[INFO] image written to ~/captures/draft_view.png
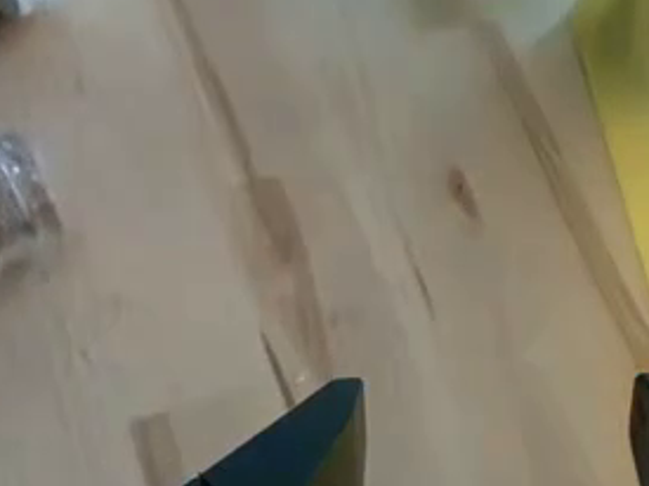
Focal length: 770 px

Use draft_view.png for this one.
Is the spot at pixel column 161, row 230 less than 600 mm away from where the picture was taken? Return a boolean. true
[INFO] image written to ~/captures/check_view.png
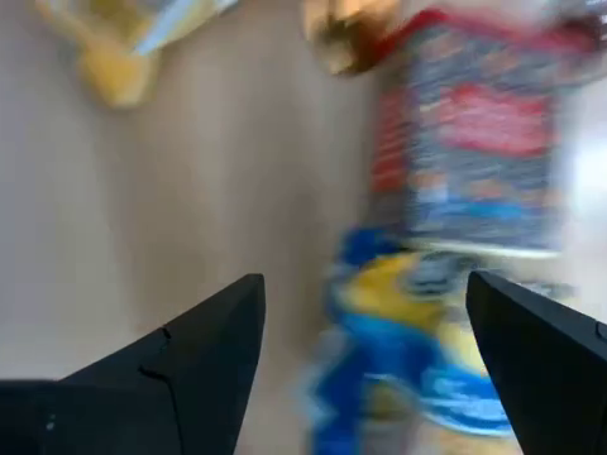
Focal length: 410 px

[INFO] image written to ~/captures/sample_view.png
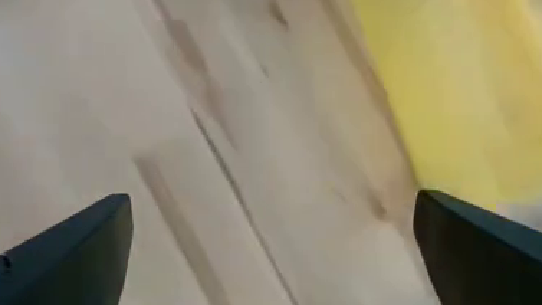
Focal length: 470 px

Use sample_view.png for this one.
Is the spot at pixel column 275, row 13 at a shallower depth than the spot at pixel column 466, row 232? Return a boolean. false
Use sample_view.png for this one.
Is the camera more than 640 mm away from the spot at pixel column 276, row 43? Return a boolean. false
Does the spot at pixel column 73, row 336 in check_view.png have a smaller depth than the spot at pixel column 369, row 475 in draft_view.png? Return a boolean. true
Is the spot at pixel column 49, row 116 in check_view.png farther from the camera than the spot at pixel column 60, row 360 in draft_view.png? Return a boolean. false
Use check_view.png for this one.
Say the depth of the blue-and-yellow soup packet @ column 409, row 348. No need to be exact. 129 mm
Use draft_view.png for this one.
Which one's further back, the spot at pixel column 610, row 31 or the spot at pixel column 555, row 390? the spot at pixel column 610, row 31
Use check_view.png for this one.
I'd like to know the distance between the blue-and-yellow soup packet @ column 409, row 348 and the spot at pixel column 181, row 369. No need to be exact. 86 mm
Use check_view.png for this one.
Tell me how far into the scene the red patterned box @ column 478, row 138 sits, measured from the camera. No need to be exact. 136 mm
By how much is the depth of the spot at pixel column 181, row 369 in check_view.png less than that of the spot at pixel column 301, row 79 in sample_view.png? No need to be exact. 245 mm
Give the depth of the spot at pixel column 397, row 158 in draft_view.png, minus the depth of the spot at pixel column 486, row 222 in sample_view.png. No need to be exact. 181 mm
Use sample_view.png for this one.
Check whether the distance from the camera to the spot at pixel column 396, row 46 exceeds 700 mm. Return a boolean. false
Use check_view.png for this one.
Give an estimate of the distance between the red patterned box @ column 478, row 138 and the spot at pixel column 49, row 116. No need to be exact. 147 mm
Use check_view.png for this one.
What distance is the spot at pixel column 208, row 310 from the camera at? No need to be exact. 84 mm
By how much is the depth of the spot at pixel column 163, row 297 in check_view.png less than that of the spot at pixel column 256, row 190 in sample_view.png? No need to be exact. 128 mm
